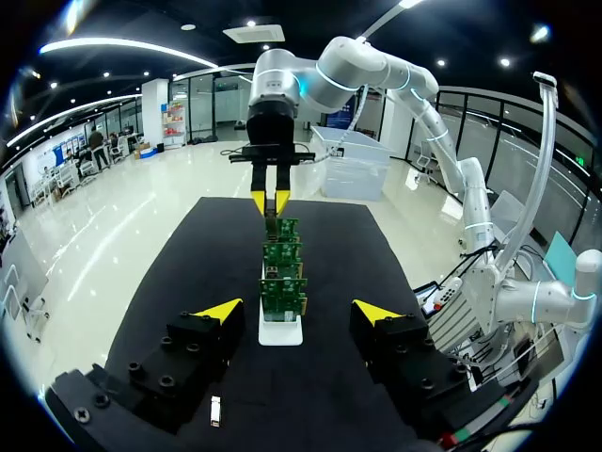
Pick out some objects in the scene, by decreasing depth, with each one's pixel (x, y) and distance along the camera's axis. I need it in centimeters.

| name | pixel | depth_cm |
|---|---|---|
| office chair | [423, 162] | 409.8 |
| white storage box | [360, 171] | 235.3 |
| green circuit board | [282, 286] | 26.6 |

